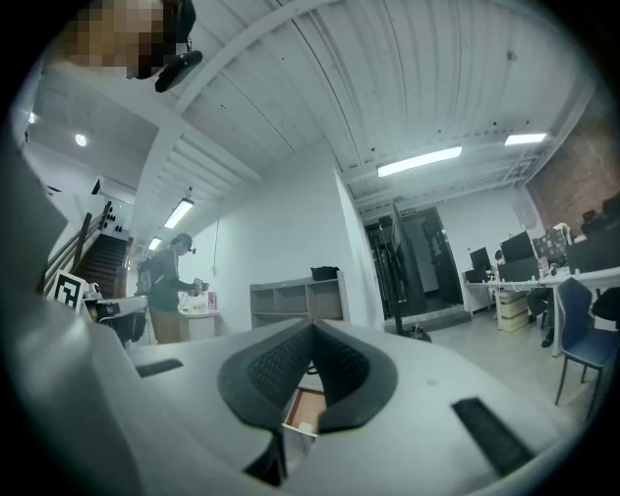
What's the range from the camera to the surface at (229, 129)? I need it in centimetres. ~122.4 cm
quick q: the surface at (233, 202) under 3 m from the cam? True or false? True
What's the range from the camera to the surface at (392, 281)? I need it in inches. ~48.0 in
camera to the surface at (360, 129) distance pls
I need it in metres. ~1.384 m
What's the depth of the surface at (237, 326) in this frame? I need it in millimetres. ~1515 mm
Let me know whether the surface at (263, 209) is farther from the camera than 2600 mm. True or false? False
